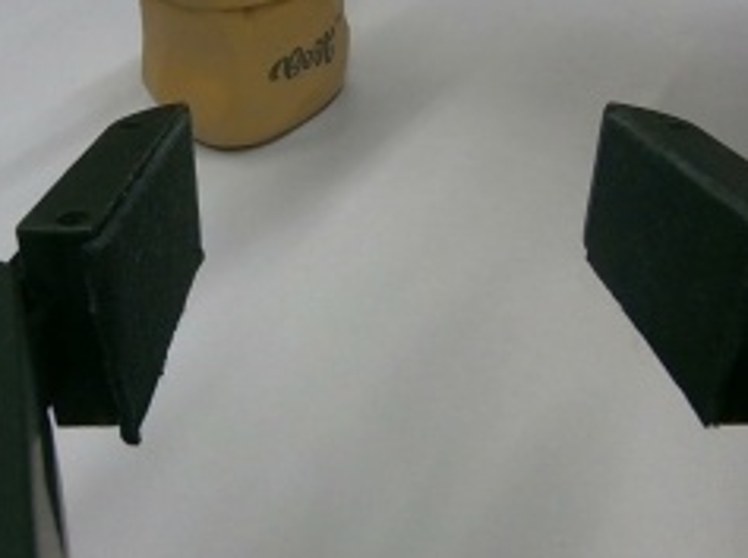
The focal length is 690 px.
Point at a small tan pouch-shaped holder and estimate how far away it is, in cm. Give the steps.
Location: (241, 29)
Edges: (142, 33), (343, 15)
Apparent size = sqrt((343 - 142)^2 + (33 - 15)^2) = 202 px
Real size: about 7.6 cm
Depth = focal length * real size / apparent size = 690 * 7.6 / 202 = 26.0 cm
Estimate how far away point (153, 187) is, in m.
0.090
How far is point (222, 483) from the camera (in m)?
0.174
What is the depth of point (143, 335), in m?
0.087
